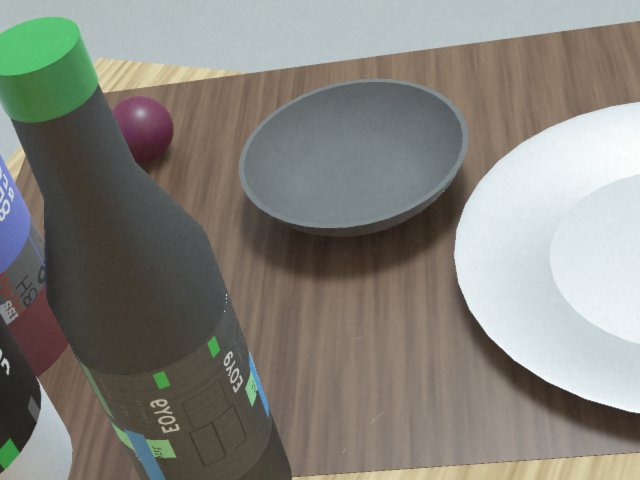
Find the depth of the bottle at <133, 277>. I need it in inches.
Approx. 13.9 inches
Camera distance of the bowl at <354, 156>, in inches?
Approx. 24.3 inches
Work out how far the bottle at <133, 277> is from the bowl at <354, 156>. I need it in inches.
Approx. 11.1 inches
Depth check: which is nearer the camera, the ball at <144, 127> or the spot at pixel <106, 472>?
The spot at pixel <106, 472>
Straight-line distance, the spot at pixel <156, 7> to the spot at pixel <577, 451>, in inches?
Approx. 82.6 inches
Are the camera and the spot at pixel <313, 52> separated by more than 50 inches?
Yes
